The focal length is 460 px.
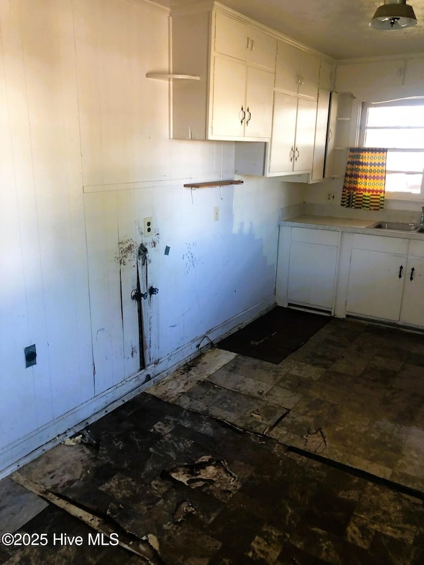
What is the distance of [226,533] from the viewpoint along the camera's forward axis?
6.66 ft

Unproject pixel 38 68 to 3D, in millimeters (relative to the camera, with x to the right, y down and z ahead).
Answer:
(-823, -1016, 2201)

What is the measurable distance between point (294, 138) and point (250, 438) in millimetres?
2612

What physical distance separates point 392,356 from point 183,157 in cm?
233

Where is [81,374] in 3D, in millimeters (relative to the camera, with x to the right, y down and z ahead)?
(-769, 544, 2738)

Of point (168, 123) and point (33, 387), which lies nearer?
point (33, 387)

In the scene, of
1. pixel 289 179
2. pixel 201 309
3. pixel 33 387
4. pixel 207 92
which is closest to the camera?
pixel 33 387

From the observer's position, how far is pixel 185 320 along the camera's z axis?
142 inches

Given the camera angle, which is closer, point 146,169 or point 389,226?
point 146,169

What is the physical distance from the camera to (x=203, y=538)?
2.00m

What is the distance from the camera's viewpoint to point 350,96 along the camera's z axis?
4.70 metres

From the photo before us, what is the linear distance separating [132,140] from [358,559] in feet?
8.03

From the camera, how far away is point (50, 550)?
6.36 feet

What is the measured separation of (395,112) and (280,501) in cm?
390

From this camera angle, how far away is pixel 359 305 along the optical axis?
454 centimetres

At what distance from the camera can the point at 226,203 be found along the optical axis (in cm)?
383

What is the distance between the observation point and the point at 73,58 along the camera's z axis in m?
2.36

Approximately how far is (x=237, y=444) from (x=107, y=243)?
54.8 inches

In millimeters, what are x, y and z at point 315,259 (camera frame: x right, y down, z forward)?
(1039, -234, 4672)

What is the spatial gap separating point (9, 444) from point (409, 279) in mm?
3503

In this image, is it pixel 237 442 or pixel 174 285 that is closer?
pixel 237 442

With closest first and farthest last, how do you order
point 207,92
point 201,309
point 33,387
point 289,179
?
point 33,387
point 207,92
point 201,309
point 289,179

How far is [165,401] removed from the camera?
121 inches
